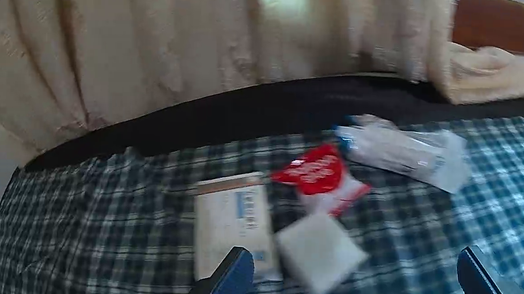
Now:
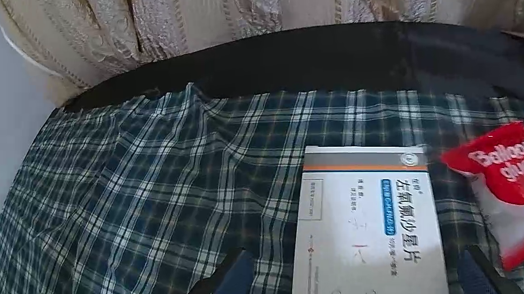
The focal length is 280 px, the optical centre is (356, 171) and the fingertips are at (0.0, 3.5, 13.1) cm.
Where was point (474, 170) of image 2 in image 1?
[292, 180]
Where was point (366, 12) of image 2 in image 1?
[242, 80]
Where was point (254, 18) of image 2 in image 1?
[166, 93]
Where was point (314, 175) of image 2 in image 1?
[202, 197]
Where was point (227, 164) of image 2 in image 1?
[158, 198]
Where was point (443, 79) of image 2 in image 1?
[288, 124]
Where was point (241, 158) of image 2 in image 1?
[166, 193]
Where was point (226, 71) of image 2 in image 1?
[151, 136]
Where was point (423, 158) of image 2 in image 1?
[261, 178]
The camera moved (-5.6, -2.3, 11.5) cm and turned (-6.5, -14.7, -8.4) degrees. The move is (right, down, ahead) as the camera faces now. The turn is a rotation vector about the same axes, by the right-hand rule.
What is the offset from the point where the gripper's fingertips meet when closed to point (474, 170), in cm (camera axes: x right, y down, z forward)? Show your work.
Same point in image 1: (292, 180)
Lens distortion: too large to triangulate
Depth ~ 13.7 cm
Right of the camera ~ 6.2 cm
Down from the camera ~ -0.1 cm
Offset = (right, down, depth) - fingertips = (6.2, -0.1, 13.7) - (0.0, 3.5, 13.1) = (6.2, -3.6, 0.6) cm
Between the fingers? no
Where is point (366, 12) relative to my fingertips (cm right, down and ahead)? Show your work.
Same point in image 1: (242, 80)
Lens distortion: too large to triangulate
Depth ~ 25.6 cm
Right of the camera ~ 1.0 cm
Down from the camera ~ -16.6 cm
Offset = (right, down, depth) - fingertips = (1.0, -16.6, 25.6) - (0.0, 3.5, 13.1) = (1.0, -20.1, 12.5) cm
Between the fingers? no
